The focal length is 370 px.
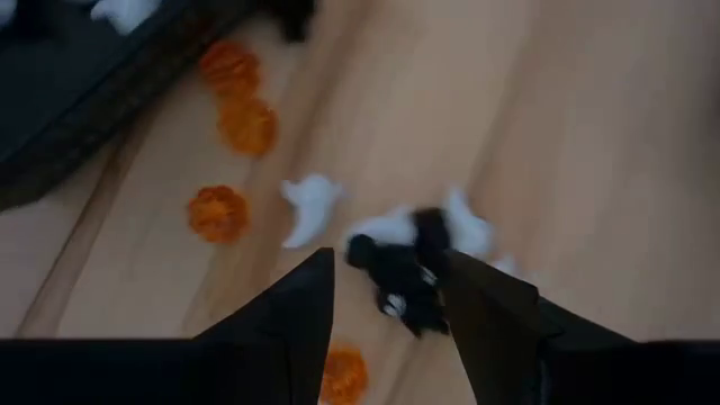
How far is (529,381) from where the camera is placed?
2.52 inches

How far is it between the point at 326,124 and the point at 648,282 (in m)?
0.173

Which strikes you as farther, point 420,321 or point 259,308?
point 420,321

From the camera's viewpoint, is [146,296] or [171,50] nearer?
[171,50]

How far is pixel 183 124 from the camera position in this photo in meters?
0.149

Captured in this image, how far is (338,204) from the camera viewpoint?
0.515 ft

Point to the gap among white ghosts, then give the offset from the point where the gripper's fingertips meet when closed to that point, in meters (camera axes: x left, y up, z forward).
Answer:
[339,230], offset (0.020, 0.009, 0.047)

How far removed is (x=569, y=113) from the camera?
6.84 inches

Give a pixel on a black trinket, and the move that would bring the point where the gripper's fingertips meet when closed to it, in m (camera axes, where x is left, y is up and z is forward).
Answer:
(402, 280), offset (-0.006, -0.011, 0.039)

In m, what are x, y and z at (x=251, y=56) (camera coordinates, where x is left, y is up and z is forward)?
(0.046, 0.062, 0.151)

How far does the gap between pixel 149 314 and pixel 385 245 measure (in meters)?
0.099

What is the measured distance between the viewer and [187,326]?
0.147 metres

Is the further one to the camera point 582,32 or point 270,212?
point 582,32

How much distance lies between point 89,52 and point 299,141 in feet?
0.280

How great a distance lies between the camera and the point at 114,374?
35 millimetres

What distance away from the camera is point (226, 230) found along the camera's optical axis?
148mm

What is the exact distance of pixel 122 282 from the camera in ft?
0.470

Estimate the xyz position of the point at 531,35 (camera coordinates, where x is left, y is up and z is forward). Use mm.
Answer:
(-80, 81, 172)

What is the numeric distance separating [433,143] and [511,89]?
1.83 inches
